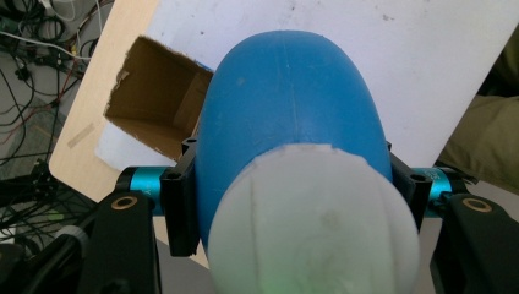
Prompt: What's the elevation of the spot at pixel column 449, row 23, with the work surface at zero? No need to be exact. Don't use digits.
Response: zero centimetres

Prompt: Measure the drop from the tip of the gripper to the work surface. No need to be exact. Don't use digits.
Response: thirty-one centimetres

